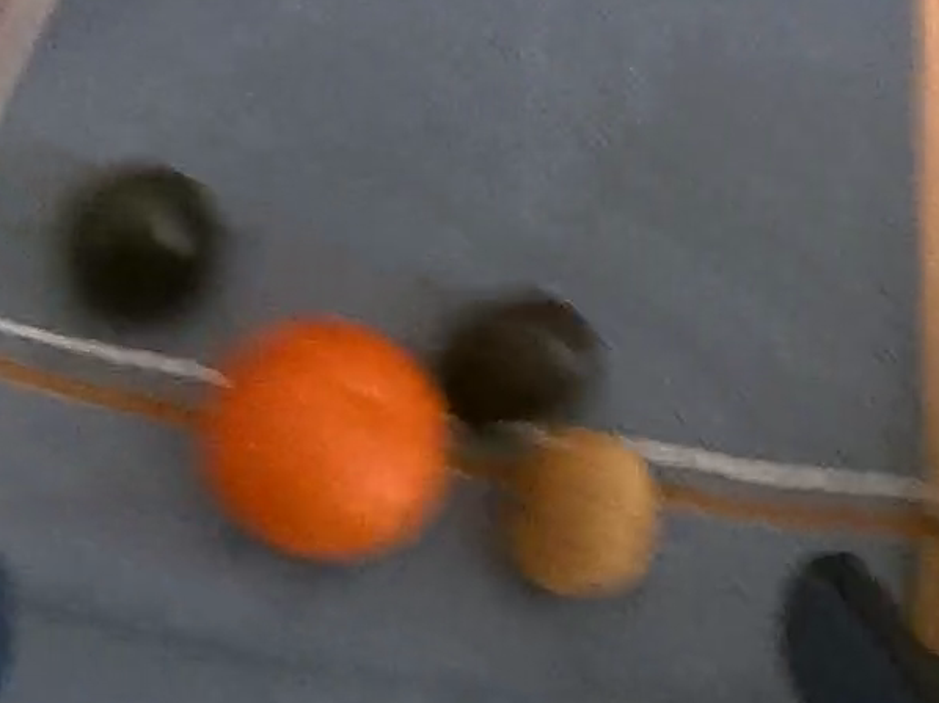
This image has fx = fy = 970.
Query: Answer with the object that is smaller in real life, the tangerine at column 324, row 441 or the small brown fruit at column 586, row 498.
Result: small brown fruit
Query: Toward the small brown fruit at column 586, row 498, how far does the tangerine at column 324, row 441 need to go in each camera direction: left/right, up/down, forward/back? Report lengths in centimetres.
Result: right 3.9, down 1.1 and forward 0.8
